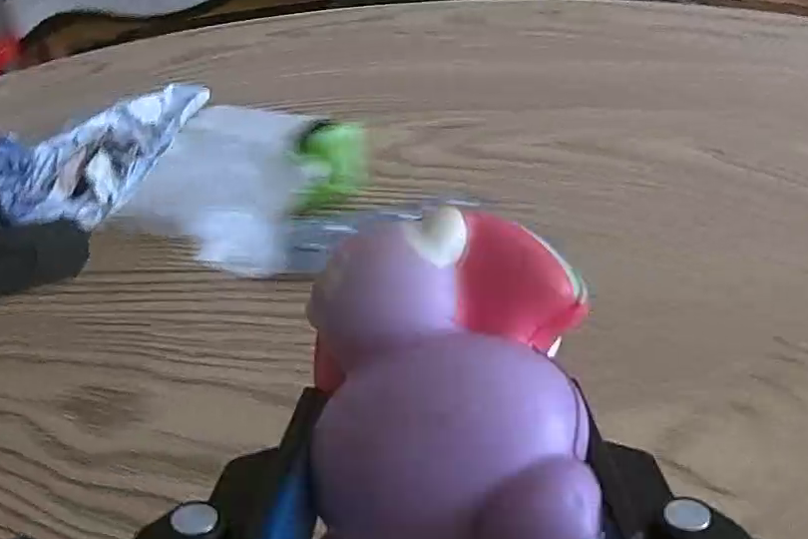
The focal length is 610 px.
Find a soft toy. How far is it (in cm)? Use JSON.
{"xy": [451, 433], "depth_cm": 8.5}
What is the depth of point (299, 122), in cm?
30.8
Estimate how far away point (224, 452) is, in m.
0.22
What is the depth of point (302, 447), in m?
0.10
